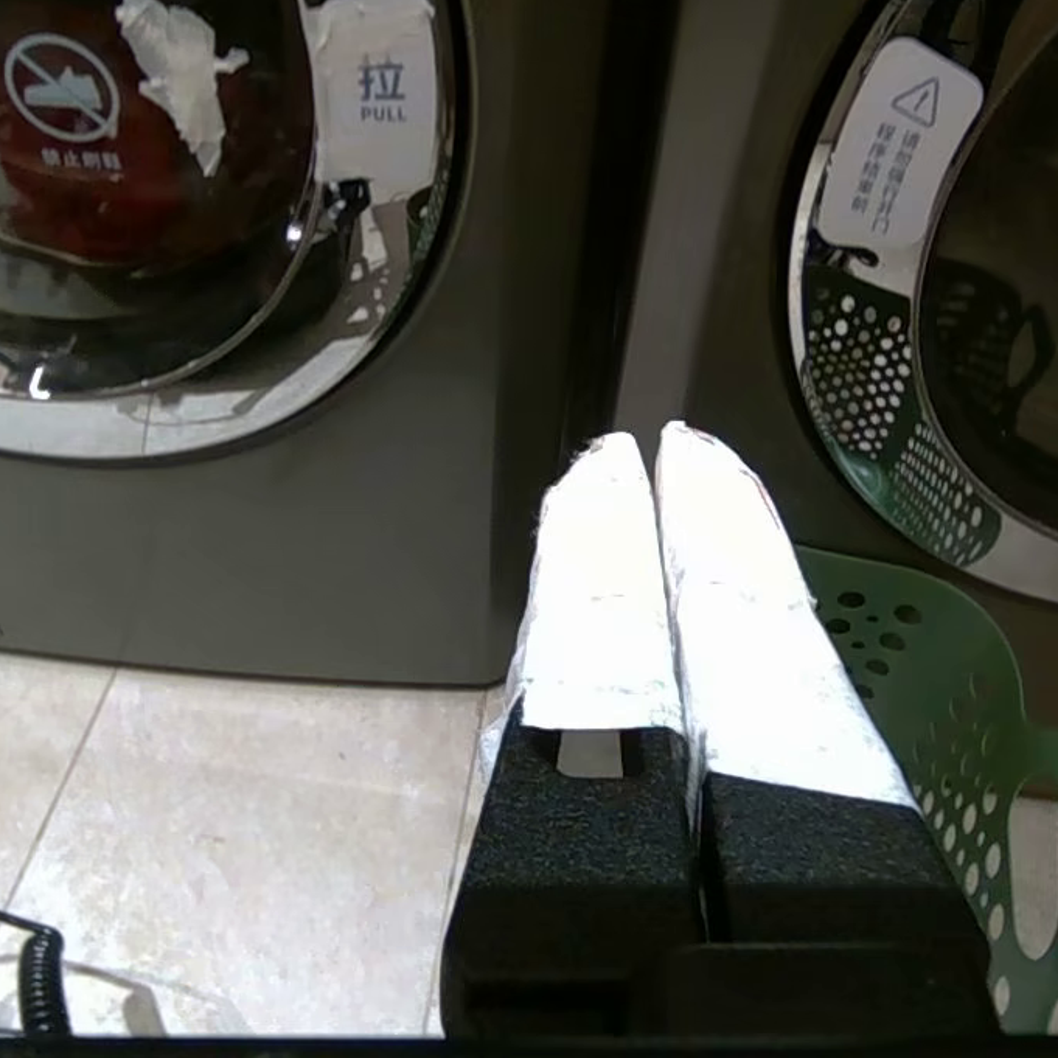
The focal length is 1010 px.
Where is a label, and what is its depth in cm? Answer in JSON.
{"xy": [918, 97], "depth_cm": 44.1}
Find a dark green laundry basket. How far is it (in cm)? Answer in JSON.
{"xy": [918, 640], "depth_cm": 69.5}
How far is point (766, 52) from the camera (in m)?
0.446
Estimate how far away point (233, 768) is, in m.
0.868
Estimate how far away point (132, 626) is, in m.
0.856
